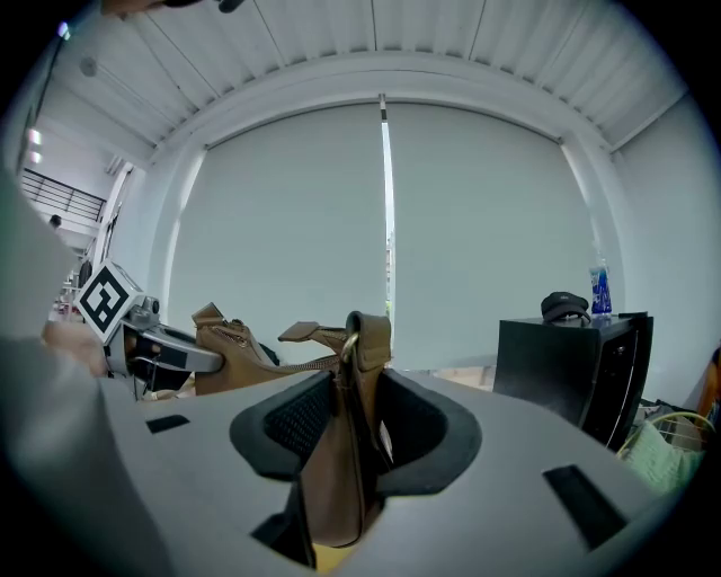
Guess how far the spot at 266,245 is from the lens. [centimetres]

about 88 cm

am i right that the spot at 320,170 is further from camera than the spot at 412,294
Return a boolean.

true

Quick one: depth of the spot at 350,304? [centimetres]

about 80 cm

If you stretched a string from the spot at 350,304 straight to the spot at 320,170, how long would it be? [centimetres]

about 81 cm

Could you check if the spot at 348,214 is closer to the camera than 100 cm? Return a boolean.

true

Checking: how far is the spot at 507,238 from my camera right now? [centimetres]

about 73 cm

distance camera the spot at 239,318
[centimetres]

about 86 cm

